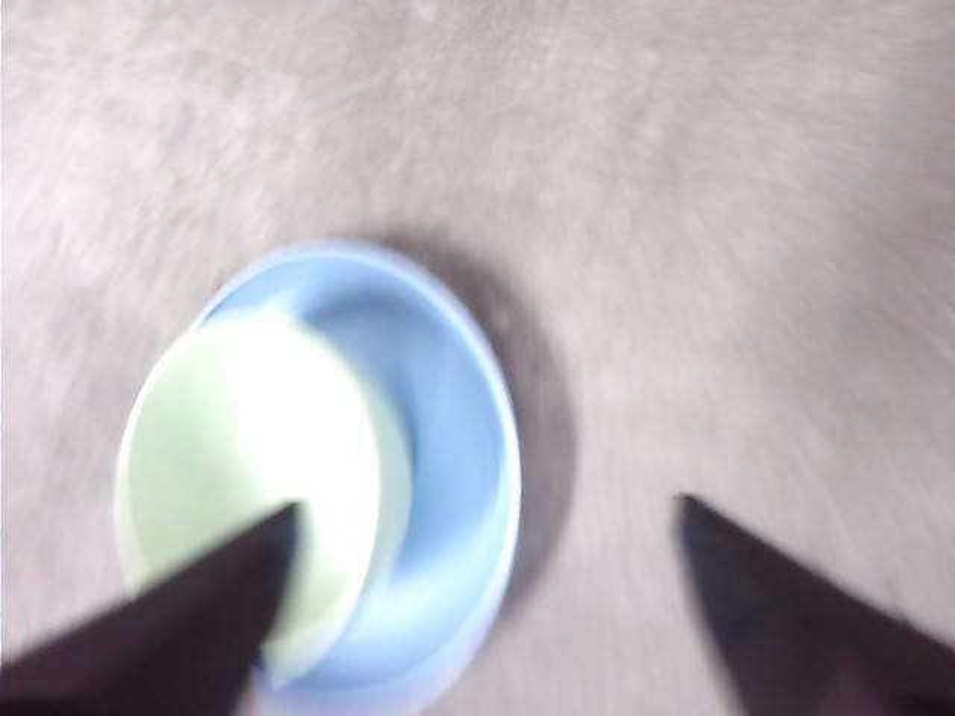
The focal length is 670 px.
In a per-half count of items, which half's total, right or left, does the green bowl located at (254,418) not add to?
Right
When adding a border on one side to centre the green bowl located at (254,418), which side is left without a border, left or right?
Right
